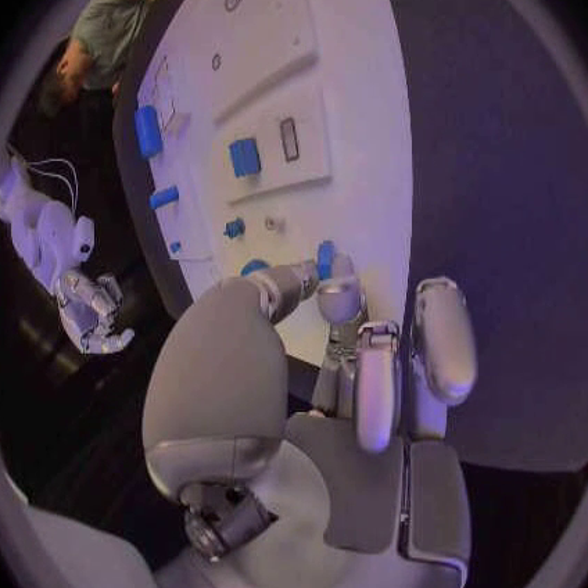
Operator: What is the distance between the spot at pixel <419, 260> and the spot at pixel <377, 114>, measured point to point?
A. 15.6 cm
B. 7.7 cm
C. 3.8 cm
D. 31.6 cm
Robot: B. 7.7 cm
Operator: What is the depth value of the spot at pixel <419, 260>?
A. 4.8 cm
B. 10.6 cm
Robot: B. 10.6 cm
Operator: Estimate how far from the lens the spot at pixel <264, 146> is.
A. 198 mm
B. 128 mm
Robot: B. 128 mm
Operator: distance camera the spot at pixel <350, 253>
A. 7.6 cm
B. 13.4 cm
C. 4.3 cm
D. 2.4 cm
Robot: B. 13.4 cm
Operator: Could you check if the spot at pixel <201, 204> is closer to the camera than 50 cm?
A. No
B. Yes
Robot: B. Yes
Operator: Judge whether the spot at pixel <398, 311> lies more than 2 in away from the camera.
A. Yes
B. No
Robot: A. Yes
